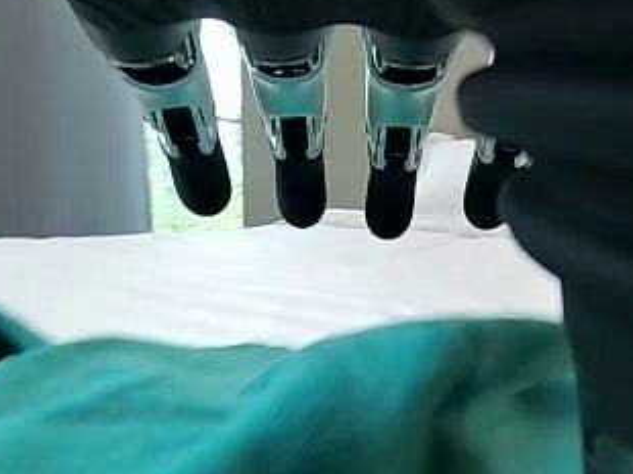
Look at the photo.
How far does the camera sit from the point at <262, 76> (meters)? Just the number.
0.154
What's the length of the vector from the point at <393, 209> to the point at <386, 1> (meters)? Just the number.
0.083
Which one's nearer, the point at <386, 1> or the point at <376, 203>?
point at <386, 1>
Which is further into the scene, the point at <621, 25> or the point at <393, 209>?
point at <393, 209>
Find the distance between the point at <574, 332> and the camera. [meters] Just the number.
0.064
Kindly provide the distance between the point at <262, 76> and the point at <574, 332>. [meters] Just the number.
0.108
